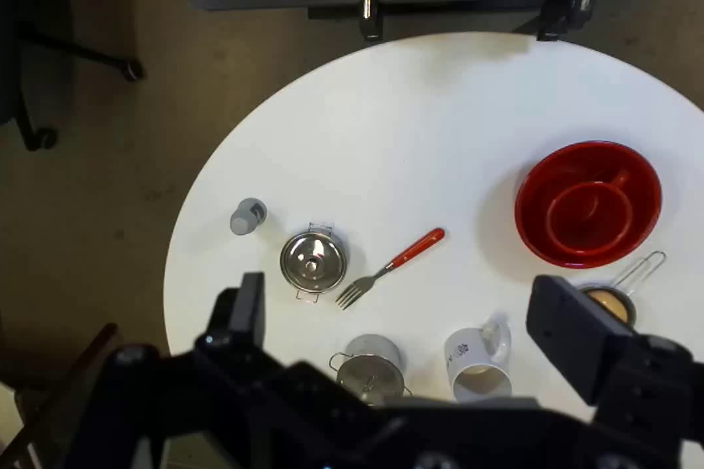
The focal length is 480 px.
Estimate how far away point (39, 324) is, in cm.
218.7
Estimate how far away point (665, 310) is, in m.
0.671
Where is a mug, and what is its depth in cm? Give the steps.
Location: (478, 347)
Endpoints: (446, 365), (509, 354)
Span in the image = √((509 - 446)² + (365 - 354)²) = 64 px
Real span ≈ 9.1 cm
Depth = focal length × real span / span in the image = 480 × 9.1 / 64 = 68.2 cm
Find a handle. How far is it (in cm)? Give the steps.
Location: (433, 236)
Endpoints: (389, 267), (443, 230)
Span in the image = √((443 - 389)² + (267 - 230)²) = 65 px
Real span ≈ 9.8 cm
Depth = focal length × real span / span in the image = 480 × 9.8 / 65 = 72.4 cm
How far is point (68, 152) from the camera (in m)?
1.855
